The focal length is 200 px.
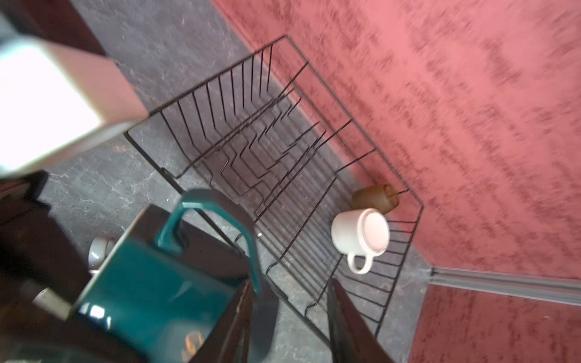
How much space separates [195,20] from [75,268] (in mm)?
527

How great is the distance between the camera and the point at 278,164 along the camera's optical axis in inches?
17.65

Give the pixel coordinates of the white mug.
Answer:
[362,232]

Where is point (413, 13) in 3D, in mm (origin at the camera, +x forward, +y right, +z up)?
(299, 186, 225)

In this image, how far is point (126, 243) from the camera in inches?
3.87

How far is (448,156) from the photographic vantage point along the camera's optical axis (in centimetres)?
39.5

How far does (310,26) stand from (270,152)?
9.70 inches

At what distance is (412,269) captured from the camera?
1.812 ft

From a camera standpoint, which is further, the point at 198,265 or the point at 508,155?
the point at 508,155

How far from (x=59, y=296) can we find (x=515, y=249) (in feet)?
2.24

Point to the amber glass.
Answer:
(375, 198)

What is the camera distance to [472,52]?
28.7 cm

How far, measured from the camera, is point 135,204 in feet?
1.06

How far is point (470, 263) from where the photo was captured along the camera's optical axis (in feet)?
1.75

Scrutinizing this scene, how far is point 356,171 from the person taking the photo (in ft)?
1.78

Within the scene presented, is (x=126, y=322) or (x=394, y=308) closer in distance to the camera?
(x=126, y=322)

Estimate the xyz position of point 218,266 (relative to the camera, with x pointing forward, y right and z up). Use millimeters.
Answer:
(126, -42, -52)

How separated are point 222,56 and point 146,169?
286 millimetres
